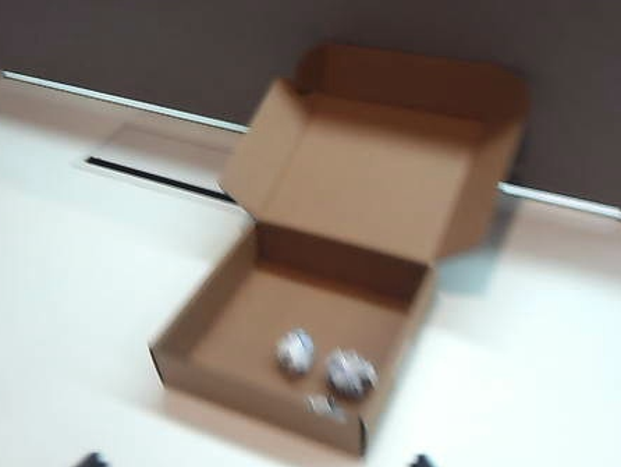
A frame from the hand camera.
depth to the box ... 67.7 cm
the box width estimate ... 24.0 cm
